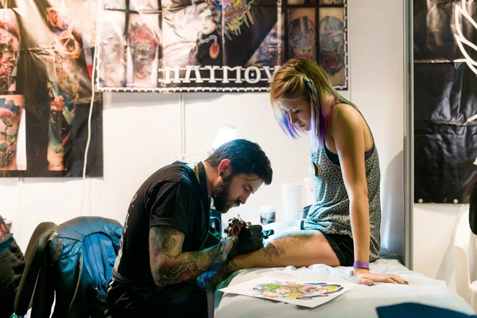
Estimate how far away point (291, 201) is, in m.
2.365
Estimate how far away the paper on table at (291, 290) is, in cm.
118.7
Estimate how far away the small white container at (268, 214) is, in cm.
236.5
